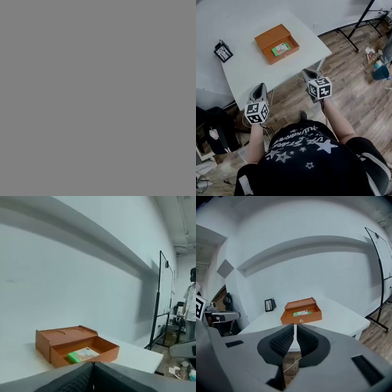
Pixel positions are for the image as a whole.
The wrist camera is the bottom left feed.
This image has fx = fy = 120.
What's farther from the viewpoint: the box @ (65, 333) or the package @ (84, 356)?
The box.
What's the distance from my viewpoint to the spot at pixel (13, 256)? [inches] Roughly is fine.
22 inches.
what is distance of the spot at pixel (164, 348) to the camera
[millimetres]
2561 millimetres.
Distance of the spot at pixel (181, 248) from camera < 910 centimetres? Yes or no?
Yes.
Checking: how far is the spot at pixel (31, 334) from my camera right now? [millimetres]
649 millimetres.
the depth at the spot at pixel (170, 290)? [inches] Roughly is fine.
101 inches.
